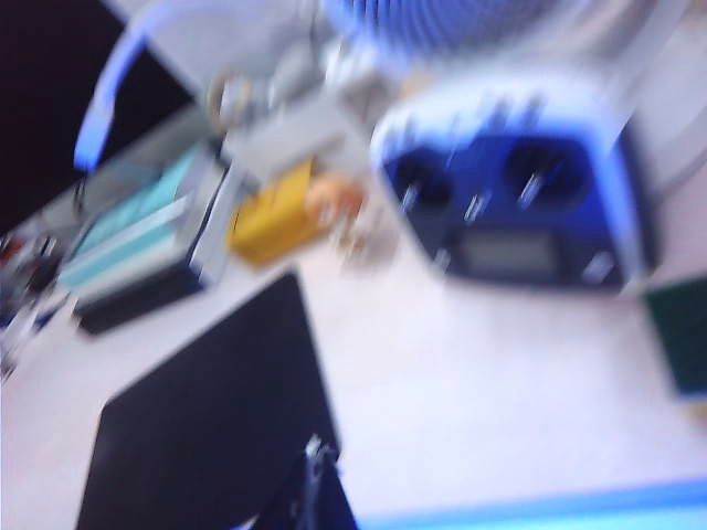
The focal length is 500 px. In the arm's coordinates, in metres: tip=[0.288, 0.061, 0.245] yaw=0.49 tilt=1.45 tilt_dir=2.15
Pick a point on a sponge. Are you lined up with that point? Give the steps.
Sponge: pixel (679, 332)
Spot straight below the gripper: below the image
Offset right in the image ≈ 0.080 m
Offset up in the image ≈ 0.135 m
Image right, in the arm's axes = (cos(yaw), sin(yaw)) = (cos(0.49), sin(0.49)) = (0.882, 0.471)
Image up, in the arm's axes = (-sin(yaw), cos(yaw)) = (-0.471, 0.882)
Move = offset right * image right + offset up * image up = 0.080 * (0.882, 0.471) + 0.135 * (-0.471, 0.882) = (0.007, 0.157) m
Goal = tip + move = (0.288, 0.061) + (0.007, 0.157) = (0.295, 0.218) m
Length of the move = sqrt(0.007^2 + 0.157^2) = 0.157 m
Lined up (within 0.02 m)? 0.157 >= 0.02, so no
